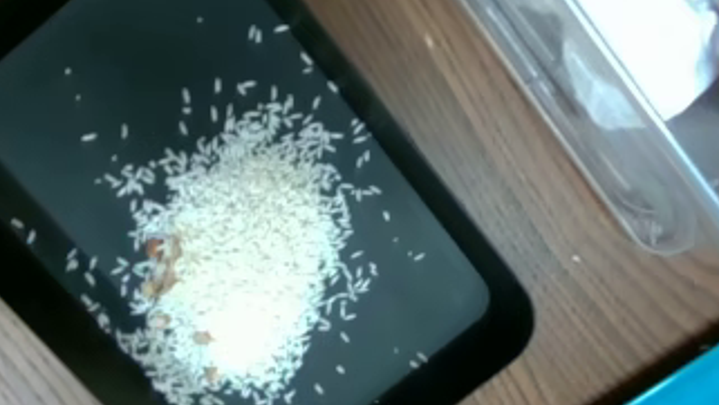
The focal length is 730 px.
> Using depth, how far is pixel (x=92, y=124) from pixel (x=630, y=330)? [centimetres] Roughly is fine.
About 30 cm, straight-line.
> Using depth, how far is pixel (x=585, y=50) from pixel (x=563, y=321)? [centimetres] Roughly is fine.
About 14 cm, straight-line.
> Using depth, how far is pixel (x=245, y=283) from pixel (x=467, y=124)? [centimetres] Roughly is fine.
About 14 cm, straight-line.
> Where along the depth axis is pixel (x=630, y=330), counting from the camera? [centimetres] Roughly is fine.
Maybe 39 cm.
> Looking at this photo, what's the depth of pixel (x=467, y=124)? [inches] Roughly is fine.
Roughly 15 in.
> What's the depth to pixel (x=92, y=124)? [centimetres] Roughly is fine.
35 cm, roughly.
